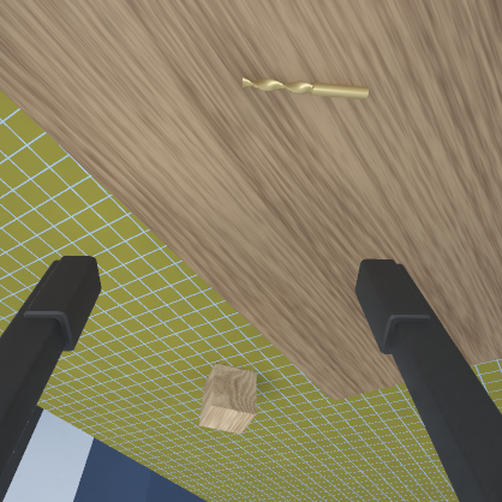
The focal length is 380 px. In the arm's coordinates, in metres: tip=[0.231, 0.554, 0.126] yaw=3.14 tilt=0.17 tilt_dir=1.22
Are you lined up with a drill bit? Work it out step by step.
Drill bit: at (311, 88)
Where the gripper would land: (243, 110)
Gap right in the picture: about 0.033 m
Gap up in the picture: about 0.015 m
Picture right, in the arm's axes = (cos(yaw), sin(yaw)) = (cos(3.14), sin(3.14)) = (-1.000, 0.002)
Picture up, in the arm's axes = (-sin(yaw), cos(yaw)) = (-0.002, -1.000)
Move = gap right * picture right + gap up * picture up = 0.033 * (-1.000, 0.002) + 0.015 * (-0.002, -1.000) = (-0.033, -0.015) m
Goal = tip + move = (0.231, 0.554) + (-0.033, -0.015) = (0.198, 0.539) m
Length of the move = sqrt((-0.033)^2 + (-0.015)^2) = 0.036 m
Lined up (within 0.02 m)? 0.036 >= 0.02, so no
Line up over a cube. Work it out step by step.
Cube: at (228, 399)
Where the gripper would land: (243, 110)
Gap right in the picture: about -0.005 m
Gap up in the picture: about -0.256 m
Picture right, in the arm's axes = (cos(yaw), sin(yaw)) = (cos(3.14), sin(3.14)) = (-1.000, 0.002)
Picture up, in the arm's axes = (-sin(yaw), cos(yaw)) = (-0.002, -1.000)
Move = gap right * picture right + gap up * picture up = -0.005 * (-1.000, 0.002) + (-0.256) * (-0.002, -1.000) = (0.006, 0.256) m
Goal = tip + move = (0.231, 0.554) + (0.006, 0.256) = (0.237, 0.810) m
Length of the move = sqrt(0.006^2 + 0.256^2) = 0.256 m
Lined up already (within 0.02 m)? 0.256 >= 0.02, so no
